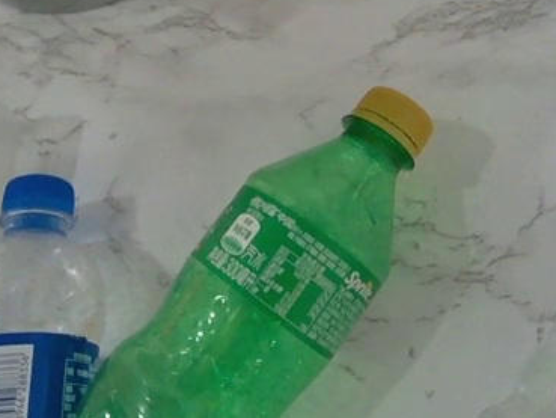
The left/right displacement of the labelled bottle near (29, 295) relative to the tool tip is 4 inches left.
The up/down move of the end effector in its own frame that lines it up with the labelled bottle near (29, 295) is 3 inches down.
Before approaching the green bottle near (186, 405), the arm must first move 1 inch left and 3 inches down.
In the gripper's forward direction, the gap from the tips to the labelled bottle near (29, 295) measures 4 inches.
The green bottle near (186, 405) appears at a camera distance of 7 inches.
